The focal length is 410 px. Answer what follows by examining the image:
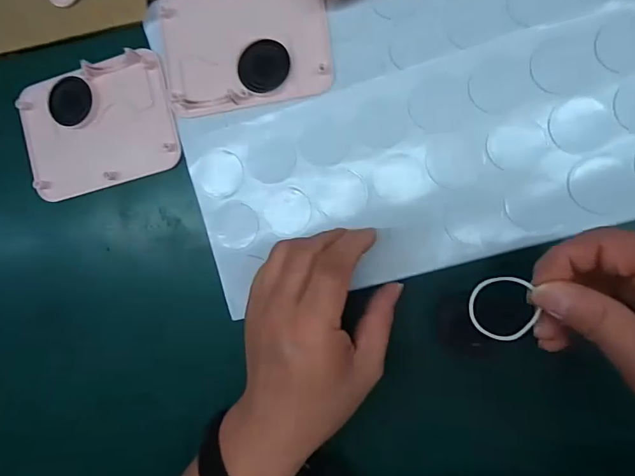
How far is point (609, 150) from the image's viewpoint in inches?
11.21

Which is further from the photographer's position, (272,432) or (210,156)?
(210,156)

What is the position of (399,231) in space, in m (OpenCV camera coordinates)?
(0.056, -0.006, 0.296)

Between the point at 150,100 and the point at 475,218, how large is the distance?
25.7 cm

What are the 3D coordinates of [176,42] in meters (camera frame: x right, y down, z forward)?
(-0.110, -0.152, 0.300)

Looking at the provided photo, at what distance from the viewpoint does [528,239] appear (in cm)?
29.2

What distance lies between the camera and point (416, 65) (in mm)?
289

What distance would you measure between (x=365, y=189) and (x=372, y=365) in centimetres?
11.8

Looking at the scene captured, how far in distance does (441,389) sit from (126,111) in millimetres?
311

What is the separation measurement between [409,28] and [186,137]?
7.10 inches

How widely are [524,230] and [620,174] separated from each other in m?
0.07

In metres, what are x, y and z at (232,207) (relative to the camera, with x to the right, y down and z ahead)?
(-0.065, -0.024, 0.305)

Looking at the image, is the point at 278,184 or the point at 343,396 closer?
the point at 343,396

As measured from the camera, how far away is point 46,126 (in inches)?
12.26

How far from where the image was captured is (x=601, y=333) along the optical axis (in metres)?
0.21

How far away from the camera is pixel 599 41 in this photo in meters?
0.28

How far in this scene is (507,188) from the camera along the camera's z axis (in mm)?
293

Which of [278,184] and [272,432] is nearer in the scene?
[272,432]

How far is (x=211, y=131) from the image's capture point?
304mm

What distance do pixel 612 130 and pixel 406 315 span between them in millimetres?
183

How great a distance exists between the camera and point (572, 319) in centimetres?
22.2
